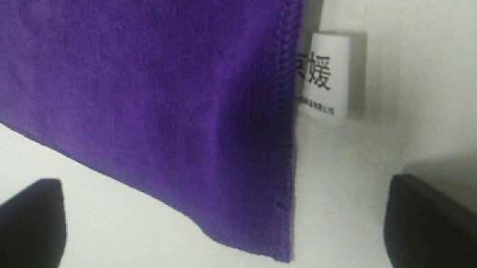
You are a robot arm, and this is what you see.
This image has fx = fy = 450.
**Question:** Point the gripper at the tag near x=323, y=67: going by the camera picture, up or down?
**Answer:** up

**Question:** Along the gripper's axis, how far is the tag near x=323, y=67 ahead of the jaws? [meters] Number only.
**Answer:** 0.012

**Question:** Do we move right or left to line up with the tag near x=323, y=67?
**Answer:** right

